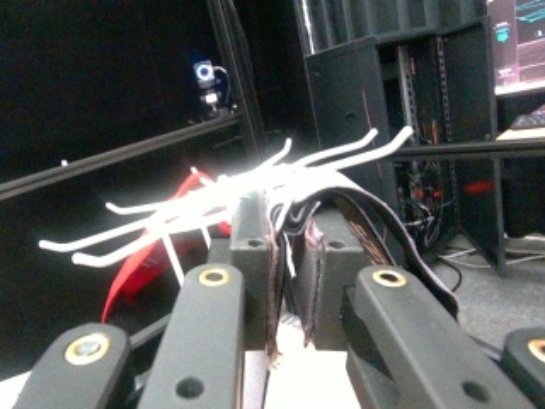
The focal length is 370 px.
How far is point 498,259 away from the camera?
1551 millimetres

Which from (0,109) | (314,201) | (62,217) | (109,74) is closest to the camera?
(314,201)

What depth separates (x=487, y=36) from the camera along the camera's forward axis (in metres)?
1.337

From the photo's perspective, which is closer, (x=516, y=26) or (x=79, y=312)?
(x=79, y=312)

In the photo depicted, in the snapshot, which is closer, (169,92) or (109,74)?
(109,74)

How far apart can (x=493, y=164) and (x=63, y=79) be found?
151.9 centimetres

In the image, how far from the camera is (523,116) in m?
1.287

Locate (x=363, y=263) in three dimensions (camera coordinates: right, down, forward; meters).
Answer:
(0.019, 0.012, 0.080)

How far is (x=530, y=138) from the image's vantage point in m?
0.944

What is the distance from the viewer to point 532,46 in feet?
4.245

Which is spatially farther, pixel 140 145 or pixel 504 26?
pixel 504 26

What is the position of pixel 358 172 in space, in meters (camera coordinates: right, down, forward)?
(0.363, -0.135, 1.613)

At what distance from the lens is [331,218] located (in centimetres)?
9.4

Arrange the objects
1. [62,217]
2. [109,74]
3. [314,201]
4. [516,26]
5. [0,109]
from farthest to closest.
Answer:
[516,26]
[109,74]
[62,217]
[0,109]
[314,201]

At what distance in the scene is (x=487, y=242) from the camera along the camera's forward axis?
1.646 metres

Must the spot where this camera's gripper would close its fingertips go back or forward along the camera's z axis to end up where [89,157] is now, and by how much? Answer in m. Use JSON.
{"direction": "forward", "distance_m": 0.993}

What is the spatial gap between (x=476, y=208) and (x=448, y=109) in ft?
1.637

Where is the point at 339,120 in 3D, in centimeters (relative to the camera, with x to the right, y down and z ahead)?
(28.4, -36.0, 160.7)

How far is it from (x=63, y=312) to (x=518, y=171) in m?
2.042

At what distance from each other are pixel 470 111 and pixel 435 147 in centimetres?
65.4

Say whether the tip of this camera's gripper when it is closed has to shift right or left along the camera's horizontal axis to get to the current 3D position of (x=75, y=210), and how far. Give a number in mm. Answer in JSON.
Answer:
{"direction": "left", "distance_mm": 618}

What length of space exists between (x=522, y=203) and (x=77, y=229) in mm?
1994

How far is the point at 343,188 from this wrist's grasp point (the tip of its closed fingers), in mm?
25

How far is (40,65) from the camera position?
1.042 m

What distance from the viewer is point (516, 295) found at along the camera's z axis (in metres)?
1.607

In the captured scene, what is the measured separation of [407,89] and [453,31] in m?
0.364

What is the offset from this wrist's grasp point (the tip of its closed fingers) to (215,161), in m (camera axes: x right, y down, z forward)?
(-0.228, -0.179, 1.348)
